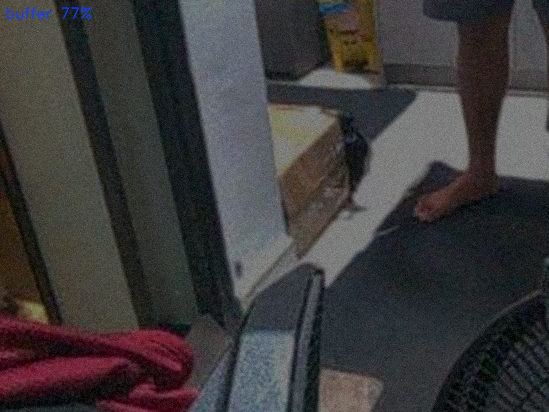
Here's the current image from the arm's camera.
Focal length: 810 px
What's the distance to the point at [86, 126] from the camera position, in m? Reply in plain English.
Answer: Around 1.16 m.
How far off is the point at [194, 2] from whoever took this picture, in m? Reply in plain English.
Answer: That's 1.27 m.
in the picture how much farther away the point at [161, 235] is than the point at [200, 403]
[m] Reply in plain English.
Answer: I'd say 1.25 m.
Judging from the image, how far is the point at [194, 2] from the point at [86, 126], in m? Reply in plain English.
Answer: It comes to 0.27 m.
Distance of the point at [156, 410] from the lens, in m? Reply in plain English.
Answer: Estimated at 0.37 m.
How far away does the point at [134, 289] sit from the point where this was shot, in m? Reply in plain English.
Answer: Its depth is about 1.28 m.
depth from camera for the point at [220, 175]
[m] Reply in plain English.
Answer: That's 1.37 m.
